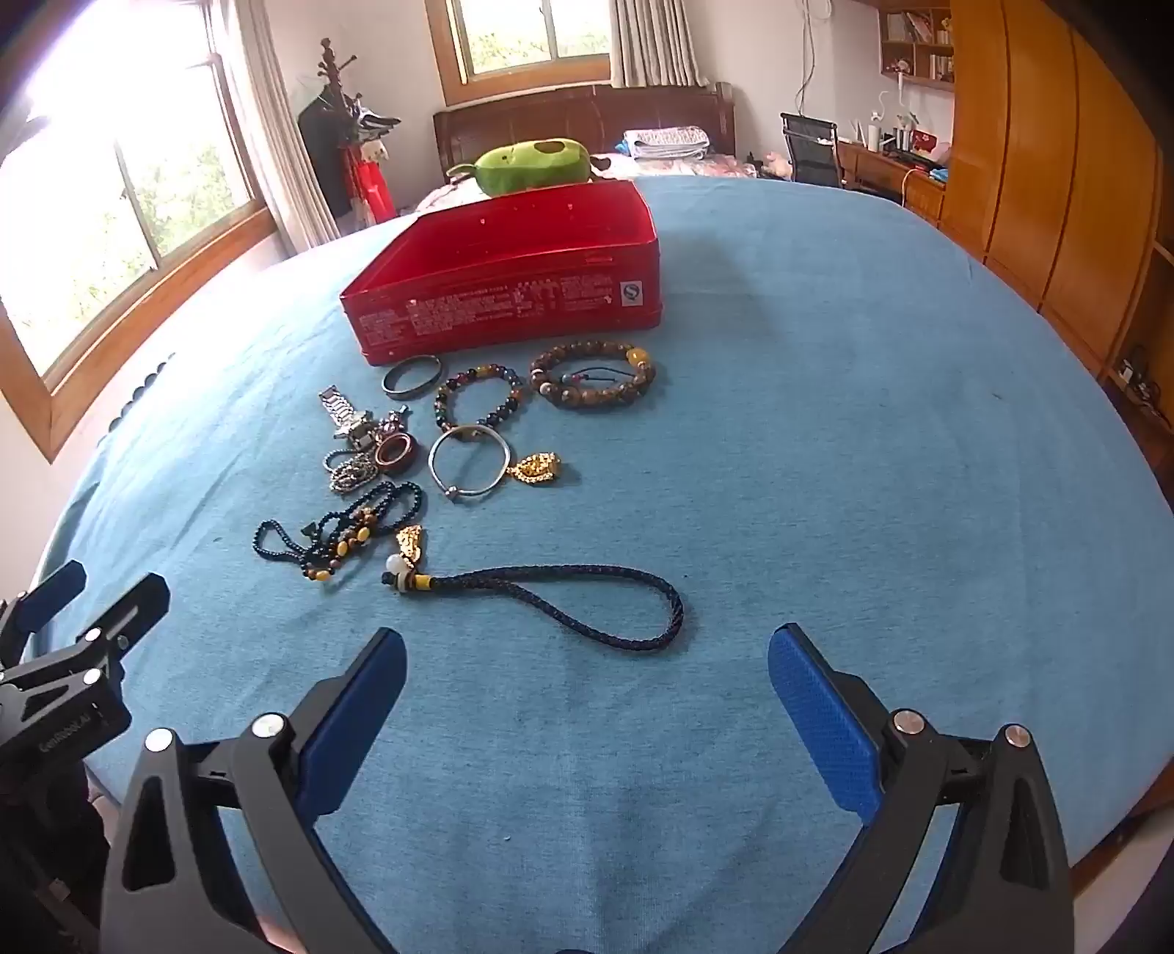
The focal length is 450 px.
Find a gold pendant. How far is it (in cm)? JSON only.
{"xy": [540, 468], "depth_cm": 23.5}
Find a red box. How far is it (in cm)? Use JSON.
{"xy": [560, 260], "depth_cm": 27.1}
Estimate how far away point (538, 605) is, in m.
0.19
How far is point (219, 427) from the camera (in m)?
0.33
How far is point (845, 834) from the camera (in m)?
0.11
